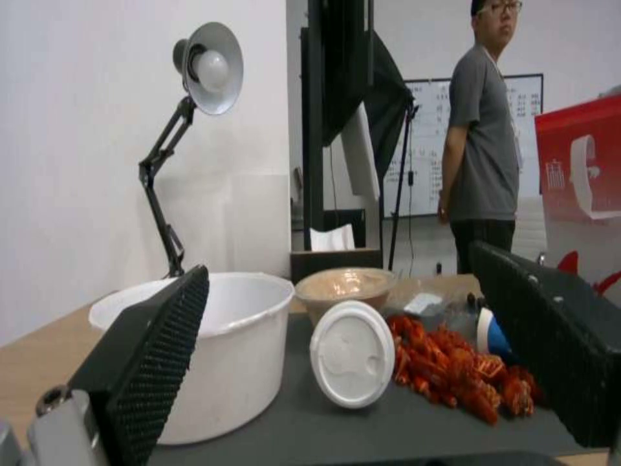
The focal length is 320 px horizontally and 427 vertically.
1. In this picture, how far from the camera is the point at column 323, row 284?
57.0 centimeters
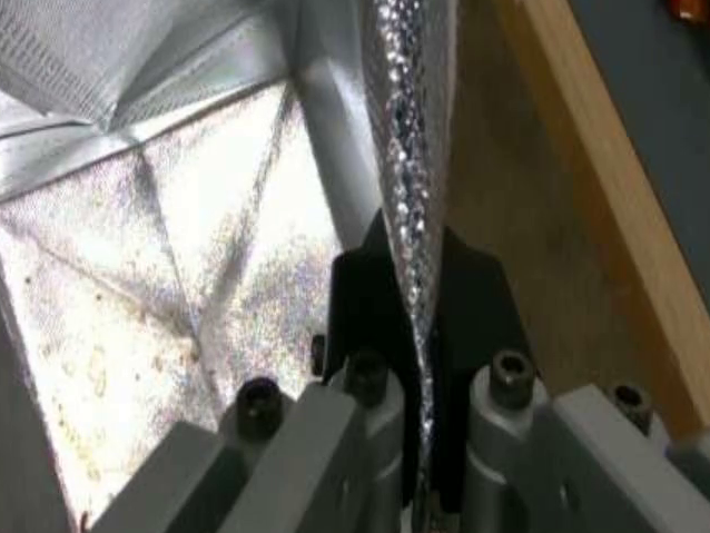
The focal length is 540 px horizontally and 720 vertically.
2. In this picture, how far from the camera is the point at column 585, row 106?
24.0 centimeters
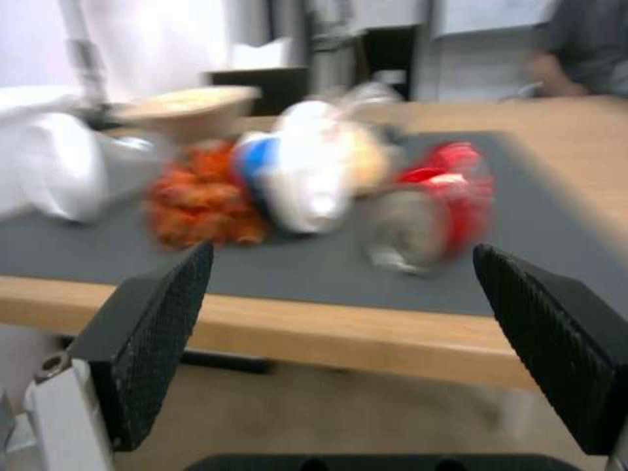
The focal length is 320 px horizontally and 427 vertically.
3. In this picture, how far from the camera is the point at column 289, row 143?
25.9 centimeters
